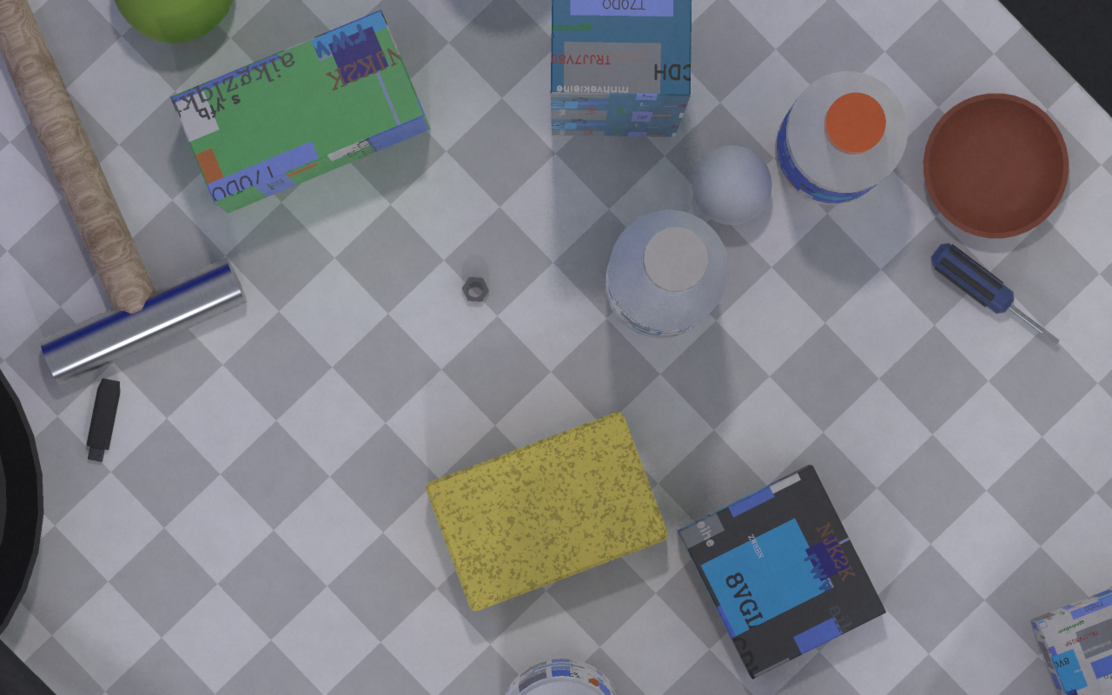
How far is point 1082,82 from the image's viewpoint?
2602 mm

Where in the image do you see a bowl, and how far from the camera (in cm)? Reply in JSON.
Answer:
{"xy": [996, 165], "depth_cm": 169.0}

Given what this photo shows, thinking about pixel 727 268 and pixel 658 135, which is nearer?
pixel 727 268

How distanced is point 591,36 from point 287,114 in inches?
8.15

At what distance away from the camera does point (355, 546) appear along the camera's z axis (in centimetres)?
168.8

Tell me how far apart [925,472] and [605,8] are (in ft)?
1.152

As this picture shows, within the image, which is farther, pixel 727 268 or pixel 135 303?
pixel 135 303

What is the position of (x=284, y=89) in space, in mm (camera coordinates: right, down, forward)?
(-142, -135, 1625)

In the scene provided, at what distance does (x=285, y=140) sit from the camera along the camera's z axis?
1624mm

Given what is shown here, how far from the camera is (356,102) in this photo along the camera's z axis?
162.4 cm

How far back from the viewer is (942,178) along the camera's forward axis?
1.687 m

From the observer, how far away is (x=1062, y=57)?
260.3cm

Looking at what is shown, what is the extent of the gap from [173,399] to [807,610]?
14.24 inches

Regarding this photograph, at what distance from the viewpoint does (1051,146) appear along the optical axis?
1683 millimetres

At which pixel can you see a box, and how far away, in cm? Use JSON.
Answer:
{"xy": [301, 113], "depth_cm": 162.4}

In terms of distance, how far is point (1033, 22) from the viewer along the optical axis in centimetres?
260.4

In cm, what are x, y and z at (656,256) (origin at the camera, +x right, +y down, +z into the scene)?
(4.7, -4.3, 146.2)

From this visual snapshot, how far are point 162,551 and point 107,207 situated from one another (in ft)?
0.620
